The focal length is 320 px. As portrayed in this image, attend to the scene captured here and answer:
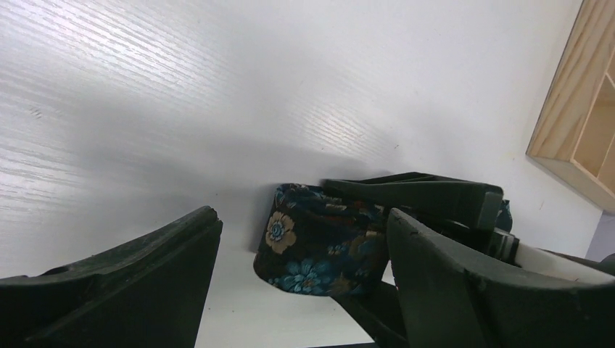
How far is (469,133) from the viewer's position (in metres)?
0.334

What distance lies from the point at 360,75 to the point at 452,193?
11.8 centimetres

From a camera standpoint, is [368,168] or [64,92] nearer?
[64,92]

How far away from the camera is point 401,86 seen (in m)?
0.265

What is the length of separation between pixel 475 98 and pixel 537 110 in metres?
0.147

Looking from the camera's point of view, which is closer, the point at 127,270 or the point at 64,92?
the point at 127,270

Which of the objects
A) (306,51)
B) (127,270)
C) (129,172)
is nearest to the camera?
(127,270)

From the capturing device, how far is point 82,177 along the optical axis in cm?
16.1

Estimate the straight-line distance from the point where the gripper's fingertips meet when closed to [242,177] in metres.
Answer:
0.073

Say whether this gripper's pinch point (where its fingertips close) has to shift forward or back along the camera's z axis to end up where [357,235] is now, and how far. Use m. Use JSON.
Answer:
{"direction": "forward", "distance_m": 0.034}

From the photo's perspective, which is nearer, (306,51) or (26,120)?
(26,120)

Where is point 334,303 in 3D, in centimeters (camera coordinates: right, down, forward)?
(2.0, 11.2, 28.1)

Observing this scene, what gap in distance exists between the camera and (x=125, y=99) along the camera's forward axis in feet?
0.534

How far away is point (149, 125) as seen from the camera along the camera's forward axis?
0.563 feet

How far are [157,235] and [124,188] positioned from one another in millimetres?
87

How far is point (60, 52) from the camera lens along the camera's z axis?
14.5 cm

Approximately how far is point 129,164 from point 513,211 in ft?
1.515

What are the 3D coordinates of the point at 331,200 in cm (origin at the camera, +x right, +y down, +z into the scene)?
(1.3, 1.5, 20.3)

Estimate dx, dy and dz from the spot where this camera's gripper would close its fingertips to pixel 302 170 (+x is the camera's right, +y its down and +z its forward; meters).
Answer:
(-0.002, -0.022, 0.082)

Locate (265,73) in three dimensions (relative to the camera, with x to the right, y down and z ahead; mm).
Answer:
(-29, -66, 200)

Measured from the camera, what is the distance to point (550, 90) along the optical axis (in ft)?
1.334

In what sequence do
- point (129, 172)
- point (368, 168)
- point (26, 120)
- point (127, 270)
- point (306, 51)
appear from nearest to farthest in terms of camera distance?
point (127, 270)
point (26, 120)
point (129, 172)
point (306, 51)
point (368, 168)

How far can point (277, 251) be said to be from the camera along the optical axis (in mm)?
188

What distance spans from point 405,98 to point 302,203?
0.475 ft

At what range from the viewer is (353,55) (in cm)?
23.3

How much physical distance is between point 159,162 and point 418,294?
0.151m

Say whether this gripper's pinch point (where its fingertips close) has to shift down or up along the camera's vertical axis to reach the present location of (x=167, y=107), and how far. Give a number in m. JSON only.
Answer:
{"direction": "up", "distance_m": 0.056}
